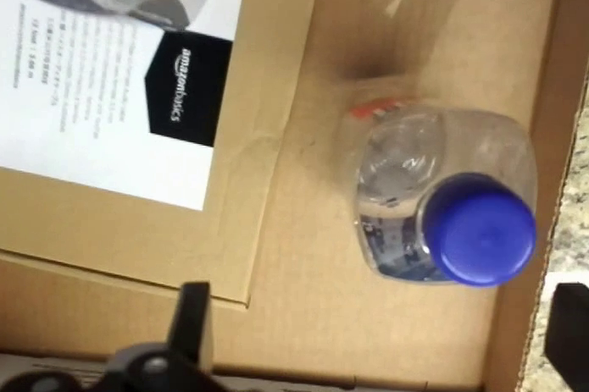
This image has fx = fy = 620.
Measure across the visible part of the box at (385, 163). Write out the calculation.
Actual size ≈ 15.3 cm
Edges: (283, 141), (557, 202)
Size in the image = √((557 − 283)² + (202 − 141)²) = 281 px
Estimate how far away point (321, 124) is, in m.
0.353
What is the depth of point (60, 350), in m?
0.404
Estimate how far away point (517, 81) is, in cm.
34.4
